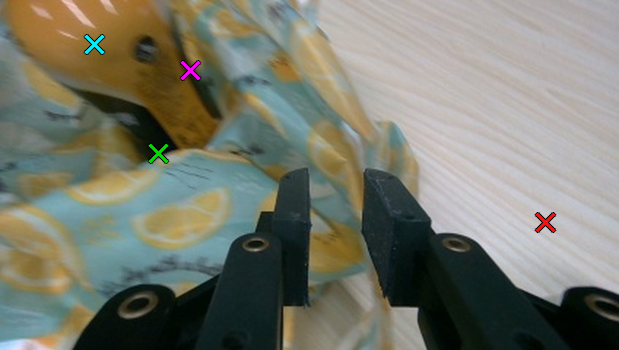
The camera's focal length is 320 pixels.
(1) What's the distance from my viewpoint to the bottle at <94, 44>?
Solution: 11.5 centimetres
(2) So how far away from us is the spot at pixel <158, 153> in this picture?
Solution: 18.0 centimetres
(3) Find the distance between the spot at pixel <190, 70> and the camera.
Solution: 15.8 centimetres
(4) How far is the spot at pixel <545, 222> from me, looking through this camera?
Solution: 19.4 centimetres
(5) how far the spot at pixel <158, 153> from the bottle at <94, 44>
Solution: 7.5 centimetres
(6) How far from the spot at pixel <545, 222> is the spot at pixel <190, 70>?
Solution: 22.3 centimetres
